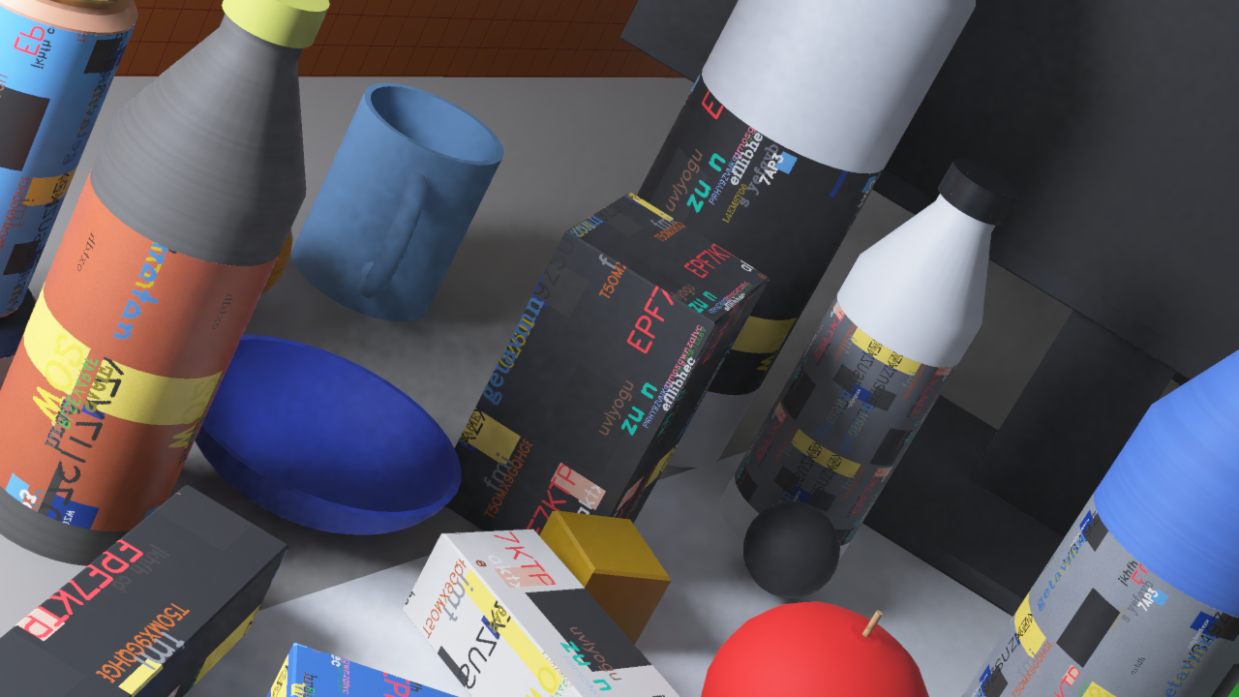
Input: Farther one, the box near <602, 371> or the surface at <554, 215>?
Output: the surface at <554, 215>
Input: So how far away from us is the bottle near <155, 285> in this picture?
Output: ~743mm
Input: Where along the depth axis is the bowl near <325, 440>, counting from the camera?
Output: ~924mm
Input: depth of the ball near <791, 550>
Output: ~967mm
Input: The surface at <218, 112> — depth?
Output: ~730mm
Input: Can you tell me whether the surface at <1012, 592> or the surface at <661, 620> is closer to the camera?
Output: the surface at <661, 620>
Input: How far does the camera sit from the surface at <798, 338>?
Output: ~1241mm
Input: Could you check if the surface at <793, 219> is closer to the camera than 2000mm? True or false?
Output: true
